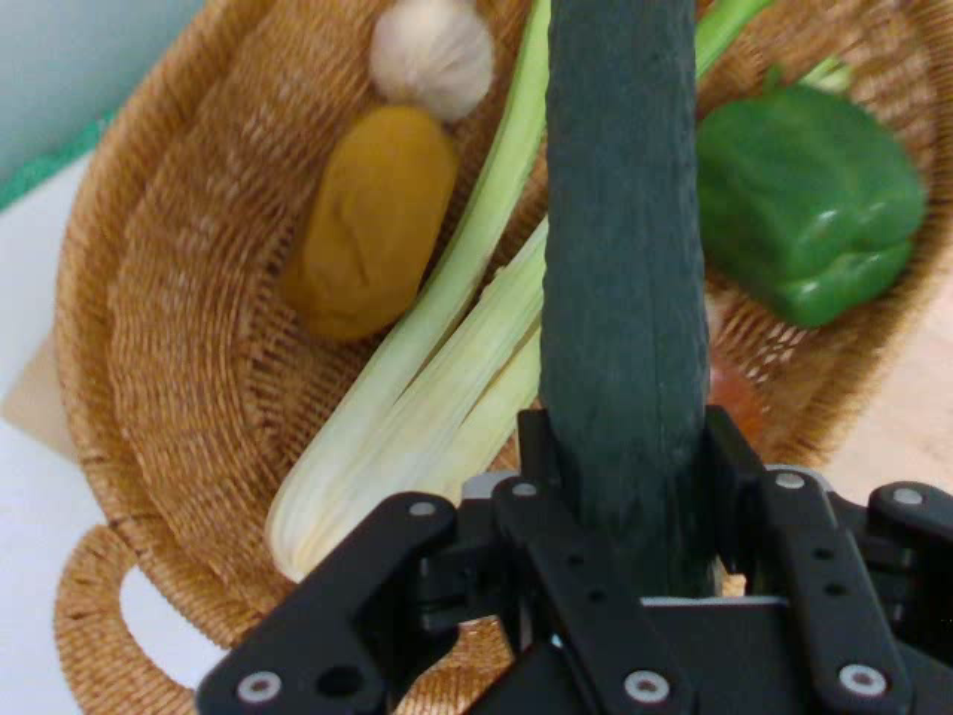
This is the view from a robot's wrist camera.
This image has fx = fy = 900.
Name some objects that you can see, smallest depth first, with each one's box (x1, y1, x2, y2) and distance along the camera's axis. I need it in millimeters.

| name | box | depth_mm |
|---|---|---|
| green bell pepper | [697, 85, 928, 328] | 301 |
| red tomato | [709, 350, 764, 445] | 312 |
| brown potato | [281, 106, 459, 341] | 320 |
| celery stalk | [275, 220, 548, 578] | 326 |
| garlic bulb | [371, 0, 493, 122] | 343 |
| celery stalk | [267, 0, 551, 553] | 345 |
| woven wicker basket | [55, 0, 953, 714] | 353 |
| celery stalk | [800, 55, 853, 95] | 362 |
| garlic bulb | [704, 287, 728, 344] | 383 |

